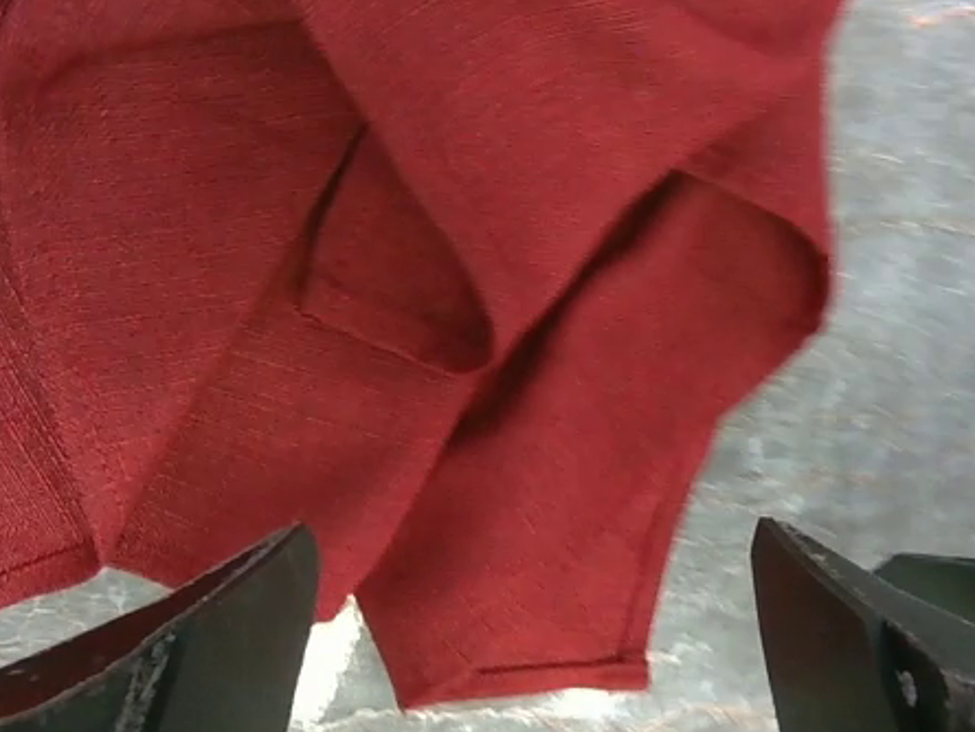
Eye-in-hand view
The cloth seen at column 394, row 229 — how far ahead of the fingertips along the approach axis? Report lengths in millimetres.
approx. 82 mm

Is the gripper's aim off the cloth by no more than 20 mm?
no

